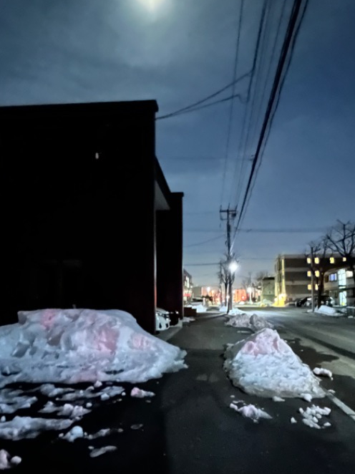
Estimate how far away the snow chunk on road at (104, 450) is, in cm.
371.1
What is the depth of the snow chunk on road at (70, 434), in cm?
406.6
